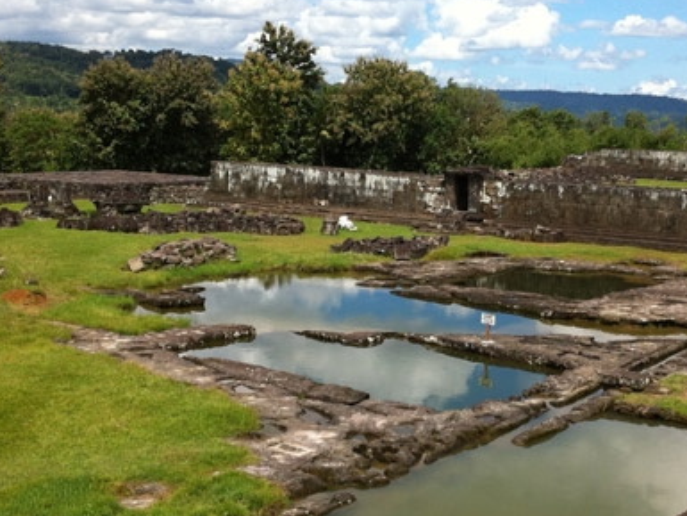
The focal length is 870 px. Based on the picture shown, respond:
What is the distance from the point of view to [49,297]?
644 inches

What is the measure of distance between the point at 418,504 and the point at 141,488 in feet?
8.36

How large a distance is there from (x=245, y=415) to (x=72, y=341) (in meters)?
4.56

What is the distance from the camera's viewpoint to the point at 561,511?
791 cm

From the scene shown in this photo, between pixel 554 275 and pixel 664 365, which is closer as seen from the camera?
pixel 664 365

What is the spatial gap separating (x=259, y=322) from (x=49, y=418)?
5.75m

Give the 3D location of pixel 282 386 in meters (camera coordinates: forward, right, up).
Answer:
(11.37, -0.78, -1.67)

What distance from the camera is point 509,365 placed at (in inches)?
503

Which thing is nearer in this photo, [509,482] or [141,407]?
[509,482]

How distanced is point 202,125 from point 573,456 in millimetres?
34205

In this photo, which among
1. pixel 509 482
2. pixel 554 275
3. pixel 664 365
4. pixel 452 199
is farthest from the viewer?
pixel 452 199

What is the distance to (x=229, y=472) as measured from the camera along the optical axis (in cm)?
837

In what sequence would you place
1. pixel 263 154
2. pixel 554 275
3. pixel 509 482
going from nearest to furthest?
pixel 509 482
pixel 554 275
pixel 263 154

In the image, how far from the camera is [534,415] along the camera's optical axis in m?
10.3

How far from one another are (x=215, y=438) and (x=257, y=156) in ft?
97.8

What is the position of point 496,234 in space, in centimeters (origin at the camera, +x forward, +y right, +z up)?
(2532, 450, 68)

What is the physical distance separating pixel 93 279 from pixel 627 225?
14150mm

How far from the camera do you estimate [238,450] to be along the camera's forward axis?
8965 mm

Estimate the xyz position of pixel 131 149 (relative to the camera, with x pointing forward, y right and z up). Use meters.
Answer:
(40.68, -9.58, 4.91)

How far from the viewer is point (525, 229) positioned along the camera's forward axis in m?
24.9

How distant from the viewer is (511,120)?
6572 cm

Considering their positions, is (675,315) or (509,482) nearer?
(509,482)

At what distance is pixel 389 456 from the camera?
8969 millimetres
